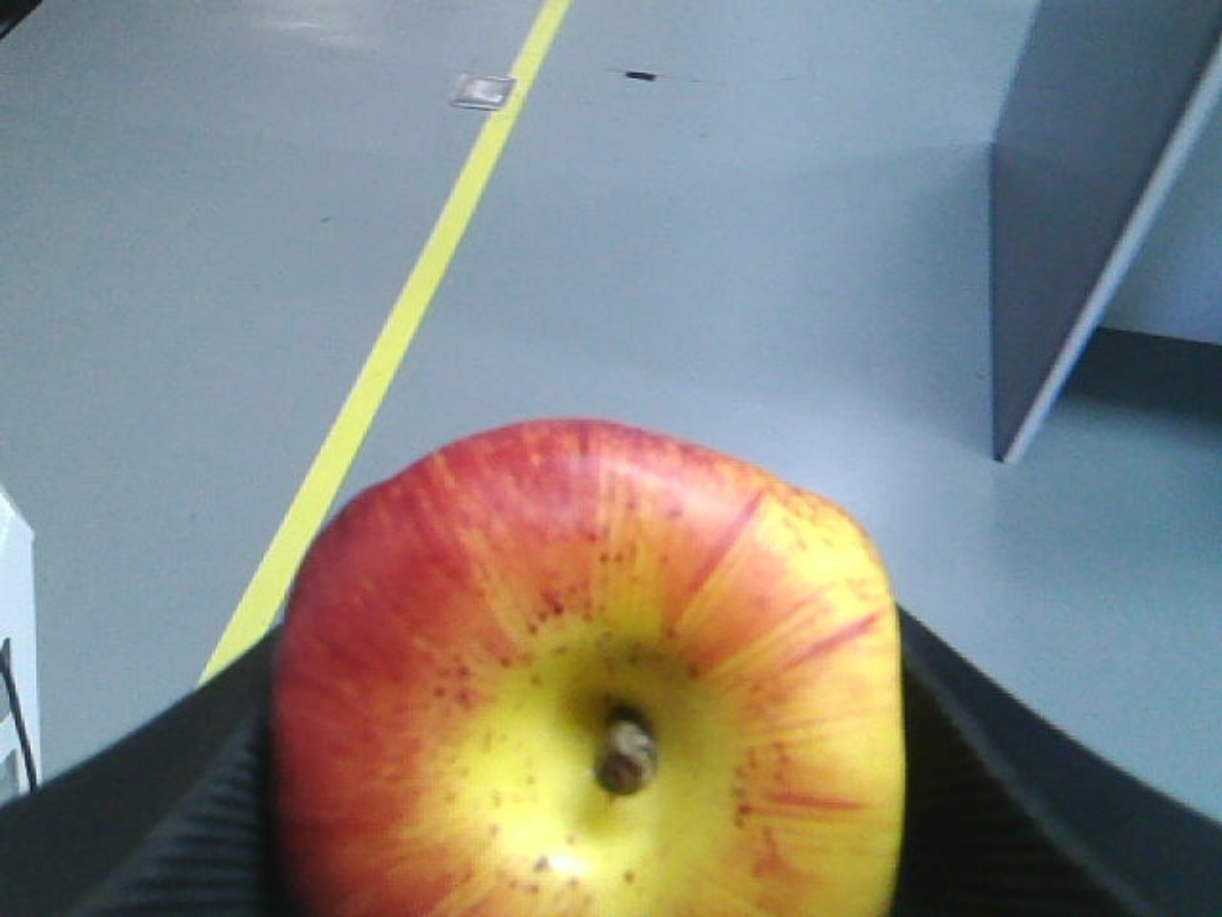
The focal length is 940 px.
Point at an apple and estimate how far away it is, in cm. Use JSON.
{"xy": [587, 660], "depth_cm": 9.7}
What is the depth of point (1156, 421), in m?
1.488
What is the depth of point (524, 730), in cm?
9.7
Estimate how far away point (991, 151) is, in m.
1.877
